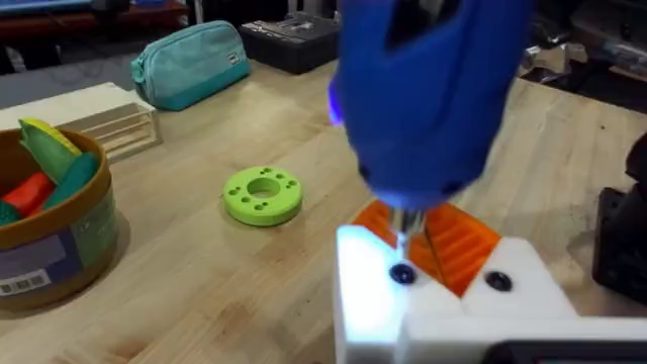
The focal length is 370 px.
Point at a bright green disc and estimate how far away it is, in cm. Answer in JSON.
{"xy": [261, 191], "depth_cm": 43.7}
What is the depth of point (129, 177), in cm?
44.2
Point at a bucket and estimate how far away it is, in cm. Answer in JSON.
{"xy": [57, 244], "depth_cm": 26.7}
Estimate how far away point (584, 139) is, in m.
0.646
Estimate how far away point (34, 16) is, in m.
1.164
